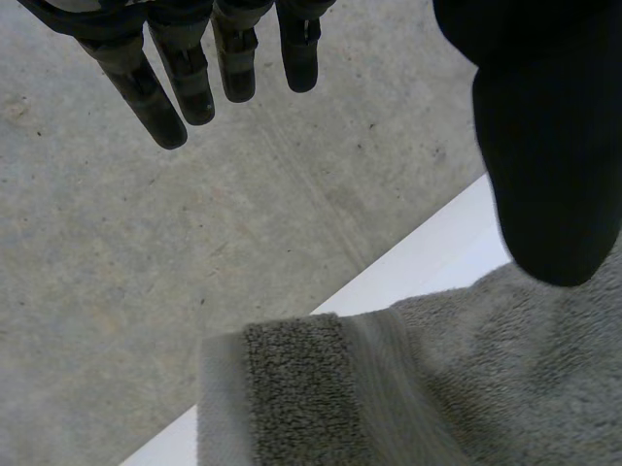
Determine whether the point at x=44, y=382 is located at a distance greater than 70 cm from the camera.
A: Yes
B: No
B
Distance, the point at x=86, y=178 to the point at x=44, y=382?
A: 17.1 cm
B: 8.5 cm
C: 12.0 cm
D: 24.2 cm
D
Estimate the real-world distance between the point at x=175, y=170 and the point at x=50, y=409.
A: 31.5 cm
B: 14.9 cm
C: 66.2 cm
A
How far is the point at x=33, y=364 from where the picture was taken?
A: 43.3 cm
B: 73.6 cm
A
